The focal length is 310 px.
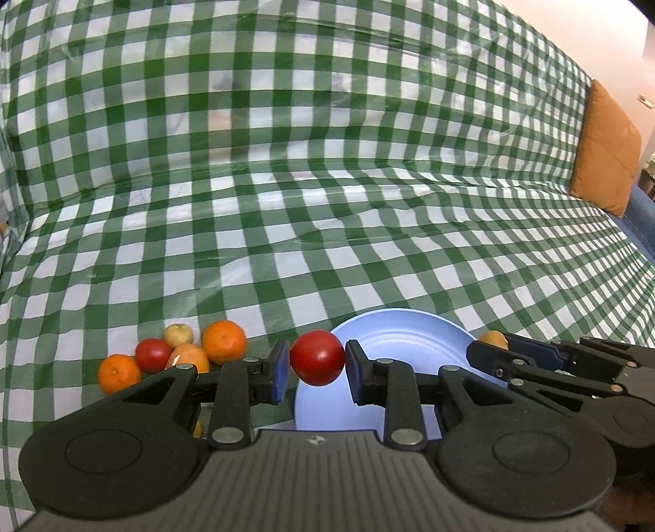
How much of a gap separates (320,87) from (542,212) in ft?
1.833

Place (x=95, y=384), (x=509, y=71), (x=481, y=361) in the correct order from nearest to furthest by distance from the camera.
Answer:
(x=481, y=361) < (x=95, y=384) < (x=509, y=71)

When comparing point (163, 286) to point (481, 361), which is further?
point (163, 286)

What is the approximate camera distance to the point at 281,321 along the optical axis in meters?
0.280

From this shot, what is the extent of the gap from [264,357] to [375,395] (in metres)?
0.176

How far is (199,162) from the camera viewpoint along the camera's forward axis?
15.63 inches

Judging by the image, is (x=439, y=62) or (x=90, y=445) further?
(x=439, y=62)

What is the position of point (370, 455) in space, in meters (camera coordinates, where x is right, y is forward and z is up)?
(0.010, 0.054, -0.037)

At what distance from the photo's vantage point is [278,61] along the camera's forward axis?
350 millimetres

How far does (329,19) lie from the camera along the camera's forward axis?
331 mm

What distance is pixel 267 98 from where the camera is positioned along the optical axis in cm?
38.0

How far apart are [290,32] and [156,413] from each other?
1.500 ft

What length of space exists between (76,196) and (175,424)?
0.456 metres

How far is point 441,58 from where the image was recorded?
409 millimetres

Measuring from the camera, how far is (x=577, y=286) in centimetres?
40.3

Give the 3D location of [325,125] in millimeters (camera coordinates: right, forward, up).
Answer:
(9, 434, 228)

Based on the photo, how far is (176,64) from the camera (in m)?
0.296

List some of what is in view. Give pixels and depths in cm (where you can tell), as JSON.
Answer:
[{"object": "tan fruit", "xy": [493, 339], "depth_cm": 17.6}, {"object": "orange cushion", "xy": [606, 151]}, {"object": "light blue plate", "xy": [414, 340], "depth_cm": 27.7}, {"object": "red round fruit", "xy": [317, 357], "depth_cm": 13.6}]
